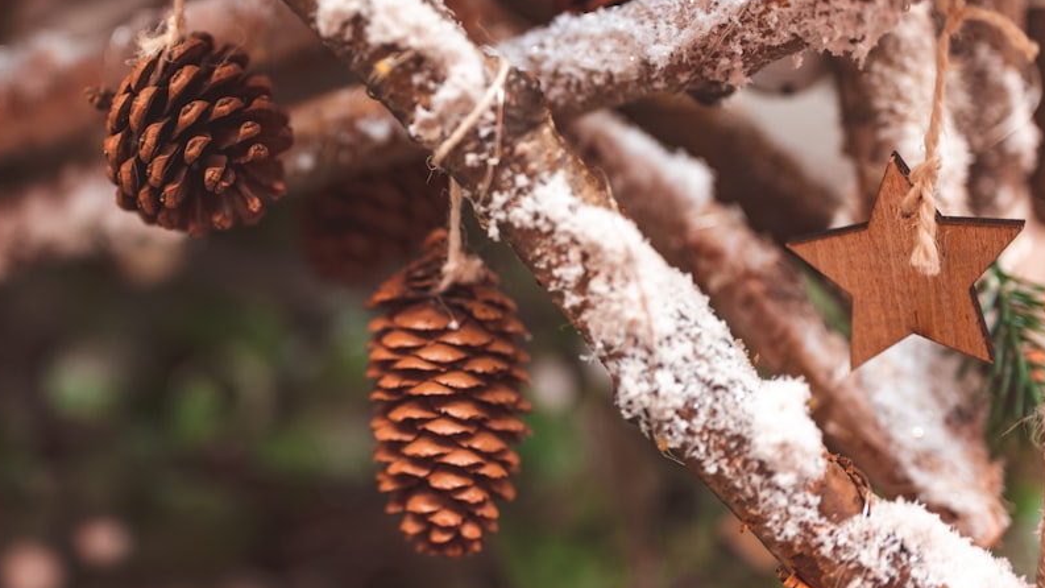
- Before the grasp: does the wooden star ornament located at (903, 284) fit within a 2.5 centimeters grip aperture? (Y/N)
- N
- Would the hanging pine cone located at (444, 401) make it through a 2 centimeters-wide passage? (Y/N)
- N
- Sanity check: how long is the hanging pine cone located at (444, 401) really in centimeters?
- 7.5 centimeters
